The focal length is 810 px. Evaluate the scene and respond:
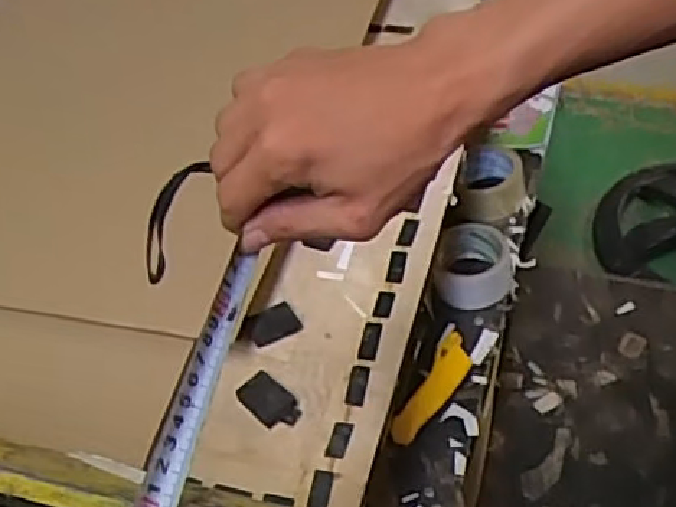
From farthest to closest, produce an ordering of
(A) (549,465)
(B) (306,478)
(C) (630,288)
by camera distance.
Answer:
1. (C) (630,288)
2. (A) (549,465)
3. (B) (306,478)

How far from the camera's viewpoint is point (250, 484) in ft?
2.104

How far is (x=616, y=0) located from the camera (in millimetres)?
346

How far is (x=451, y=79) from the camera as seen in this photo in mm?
355

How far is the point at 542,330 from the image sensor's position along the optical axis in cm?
158.0

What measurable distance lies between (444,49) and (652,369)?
51.63 inches

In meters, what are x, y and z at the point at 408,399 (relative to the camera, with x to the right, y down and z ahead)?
(0.077, 0.159, 0.878)

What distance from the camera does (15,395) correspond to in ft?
2.254

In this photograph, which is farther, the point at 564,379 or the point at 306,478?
the point at 564,379

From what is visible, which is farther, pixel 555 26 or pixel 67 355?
pixel 67 355

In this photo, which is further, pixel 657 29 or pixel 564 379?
pixel 564 379

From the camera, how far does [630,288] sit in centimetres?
164.6

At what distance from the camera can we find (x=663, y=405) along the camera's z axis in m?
1.461

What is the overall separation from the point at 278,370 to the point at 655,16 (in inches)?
17.73

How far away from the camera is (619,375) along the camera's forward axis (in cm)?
150.6

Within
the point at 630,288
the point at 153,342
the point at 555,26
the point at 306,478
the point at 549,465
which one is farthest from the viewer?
the point at 630,288

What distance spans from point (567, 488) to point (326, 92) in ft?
3.823

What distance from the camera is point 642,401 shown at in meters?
1.472

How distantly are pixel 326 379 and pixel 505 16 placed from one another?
40.5 cm

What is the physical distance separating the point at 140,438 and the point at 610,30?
1.621 feet

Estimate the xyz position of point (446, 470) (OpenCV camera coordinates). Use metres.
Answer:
(0.113, 0.227, 0.840)

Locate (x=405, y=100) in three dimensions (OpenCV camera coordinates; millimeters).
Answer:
(30, -67, 354)

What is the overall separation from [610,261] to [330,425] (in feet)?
4.594
